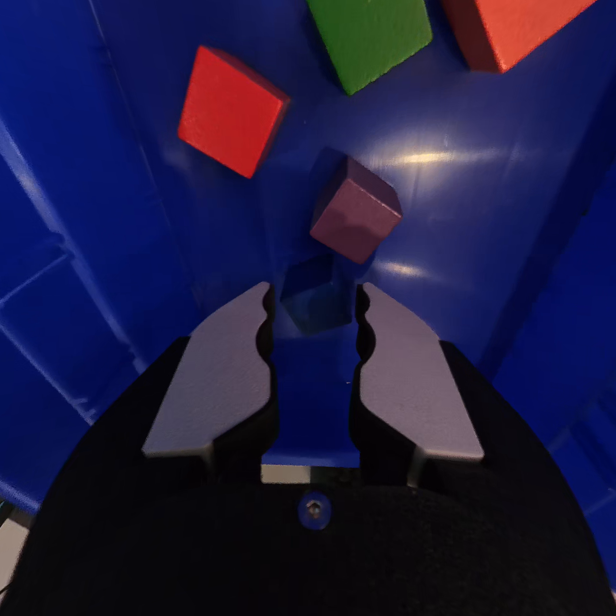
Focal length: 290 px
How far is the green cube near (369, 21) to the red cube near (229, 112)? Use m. ~0.044 m
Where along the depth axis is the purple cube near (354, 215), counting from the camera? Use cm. ~10.2 cm
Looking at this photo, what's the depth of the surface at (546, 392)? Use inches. ~5.8 in
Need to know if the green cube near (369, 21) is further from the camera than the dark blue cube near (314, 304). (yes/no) no
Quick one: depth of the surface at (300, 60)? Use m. ~0.099 m
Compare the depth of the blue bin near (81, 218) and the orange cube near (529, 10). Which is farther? the blue bin
